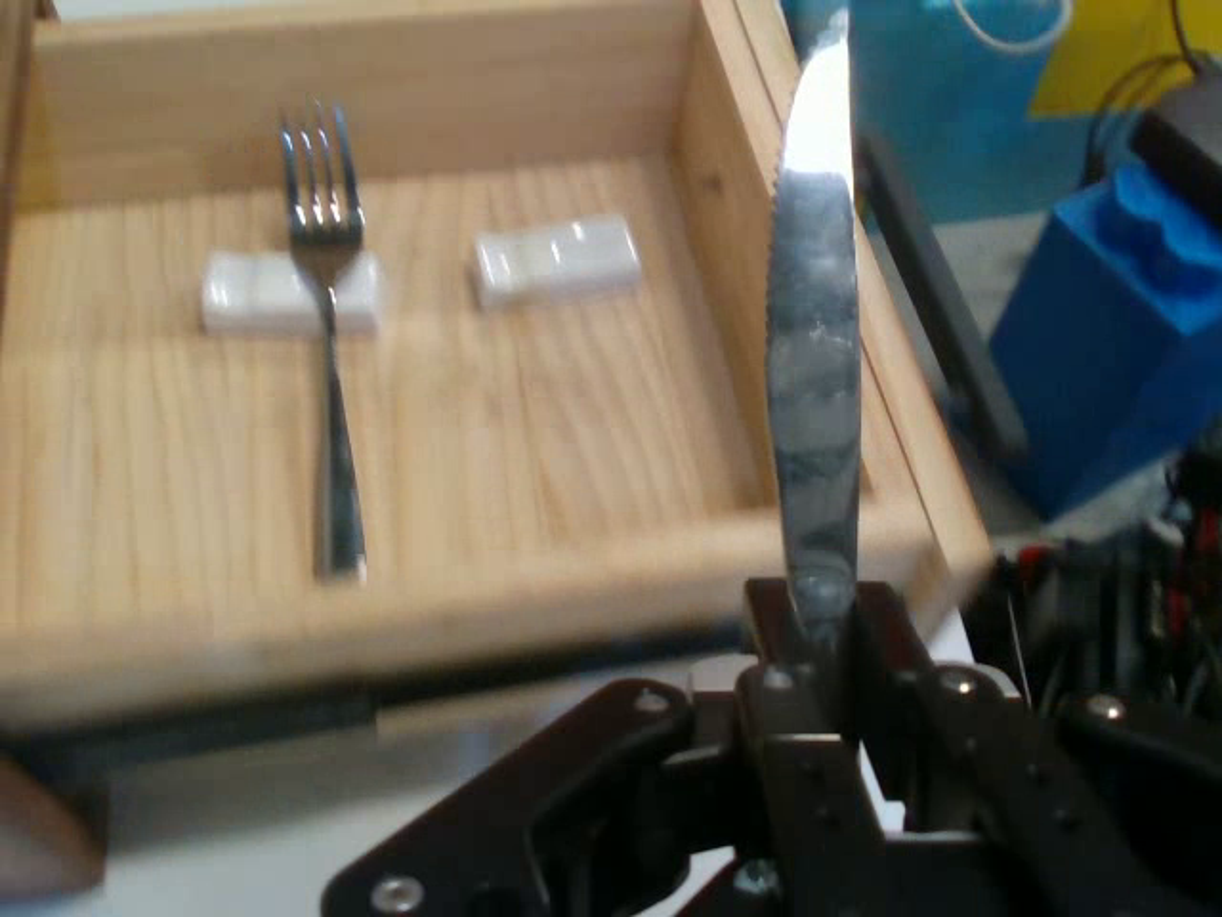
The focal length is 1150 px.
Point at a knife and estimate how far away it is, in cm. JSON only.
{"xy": [812, 266], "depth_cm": 17.4}
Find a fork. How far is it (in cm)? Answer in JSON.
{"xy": [325, 230], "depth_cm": 51.2}
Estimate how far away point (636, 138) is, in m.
0.582
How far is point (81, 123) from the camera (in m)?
0.516
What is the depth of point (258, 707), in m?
0.388
